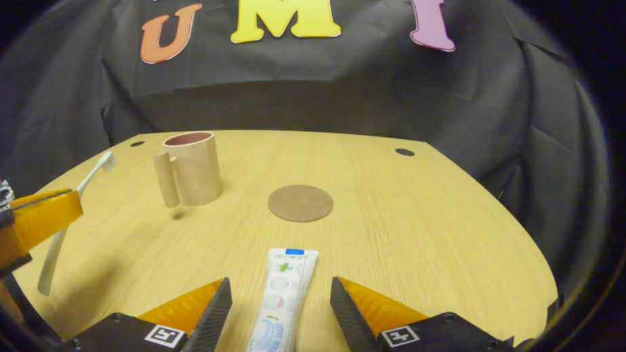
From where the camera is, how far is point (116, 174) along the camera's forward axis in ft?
1.098

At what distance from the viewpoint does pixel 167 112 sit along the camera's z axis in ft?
1.990

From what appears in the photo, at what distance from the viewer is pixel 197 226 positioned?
0.222 m

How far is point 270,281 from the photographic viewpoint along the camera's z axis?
15.4 centimetres

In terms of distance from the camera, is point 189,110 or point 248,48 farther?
point 189,110

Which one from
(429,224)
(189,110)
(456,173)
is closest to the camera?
(429,224)

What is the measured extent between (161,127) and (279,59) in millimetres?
500

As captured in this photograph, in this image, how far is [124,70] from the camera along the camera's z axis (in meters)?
0.523

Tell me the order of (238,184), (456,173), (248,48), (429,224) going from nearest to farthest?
(429,224), (238,184), (456,173), (248,48)

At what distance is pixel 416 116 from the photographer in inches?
22.64

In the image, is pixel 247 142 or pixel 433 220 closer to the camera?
pixel 433 220

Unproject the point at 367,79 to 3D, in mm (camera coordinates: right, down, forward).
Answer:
(161, -304, 541)

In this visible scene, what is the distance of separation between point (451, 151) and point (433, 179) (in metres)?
0.327

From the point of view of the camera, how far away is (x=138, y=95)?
57.2 cm

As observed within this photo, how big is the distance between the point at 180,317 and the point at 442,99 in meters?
0.733

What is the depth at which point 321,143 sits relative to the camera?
530 millimetres

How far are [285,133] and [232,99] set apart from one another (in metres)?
0.205

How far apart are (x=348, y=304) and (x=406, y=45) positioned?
26.66 inches

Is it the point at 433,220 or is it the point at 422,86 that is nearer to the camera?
the point at 433,220

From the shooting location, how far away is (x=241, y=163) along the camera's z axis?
0.395m

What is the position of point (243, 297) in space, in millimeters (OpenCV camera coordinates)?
(-53, 112, 145)

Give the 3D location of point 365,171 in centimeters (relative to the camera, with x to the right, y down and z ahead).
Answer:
(9.6, -1.0, 38.7)

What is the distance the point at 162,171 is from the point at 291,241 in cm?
16.8
